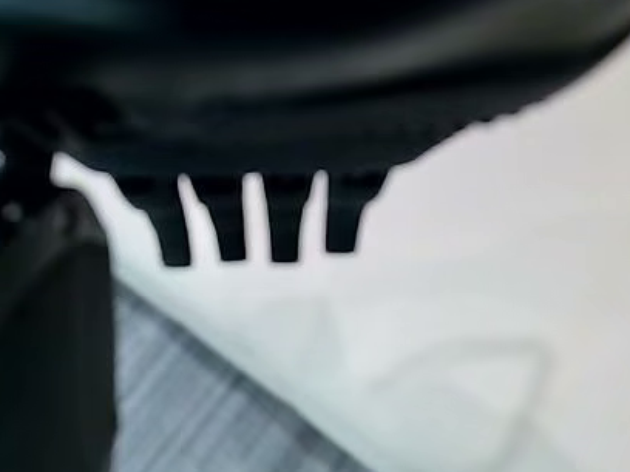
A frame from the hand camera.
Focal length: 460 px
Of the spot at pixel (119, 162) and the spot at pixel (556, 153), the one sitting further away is the spot at pixel (556, 153).
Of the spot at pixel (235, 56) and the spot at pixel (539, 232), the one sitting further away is the spot at pixel (539, 232).
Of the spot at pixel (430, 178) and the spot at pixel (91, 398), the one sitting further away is the spot at pixel (430, 178).
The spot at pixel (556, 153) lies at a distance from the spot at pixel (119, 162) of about 25 centimetres.
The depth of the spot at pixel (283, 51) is 5 centimetres.
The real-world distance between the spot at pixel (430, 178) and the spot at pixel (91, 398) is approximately 23 centimetres.
